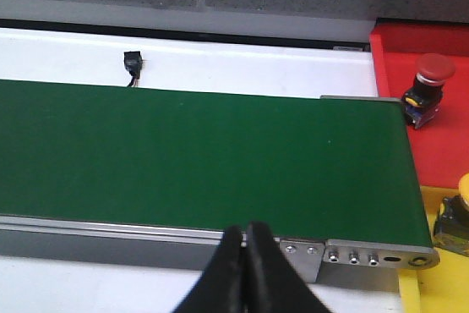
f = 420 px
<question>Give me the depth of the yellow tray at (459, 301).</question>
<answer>about 339 mm</answer>
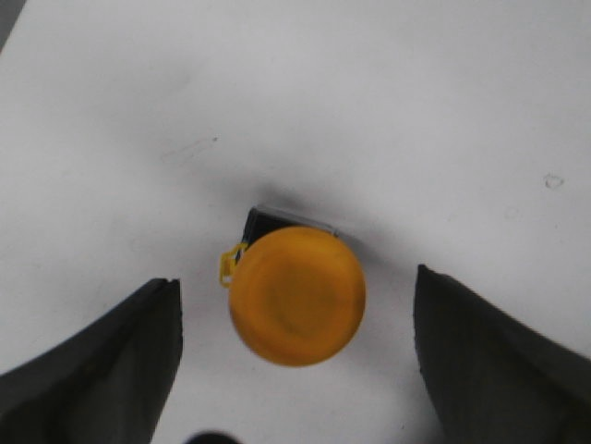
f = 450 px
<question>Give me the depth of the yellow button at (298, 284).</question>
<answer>about 123 mm</answer>
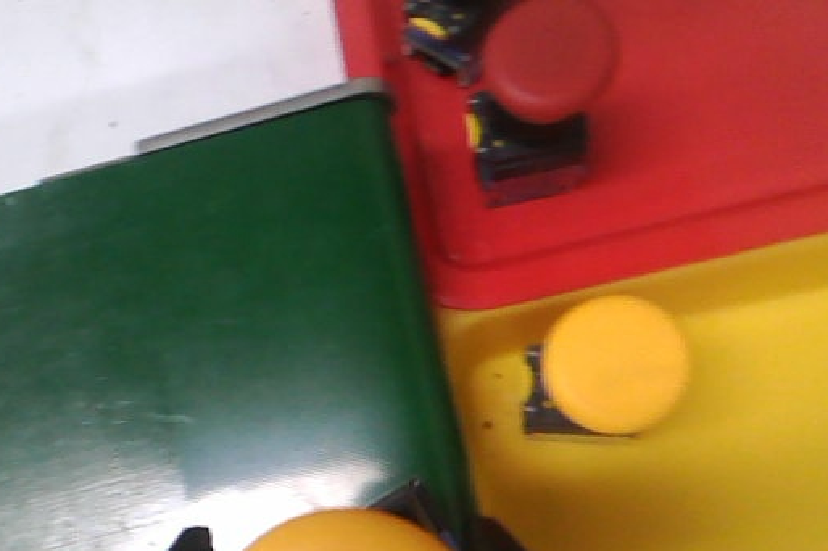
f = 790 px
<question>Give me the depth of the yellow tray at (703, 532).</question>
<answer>about 273 mm</answer>
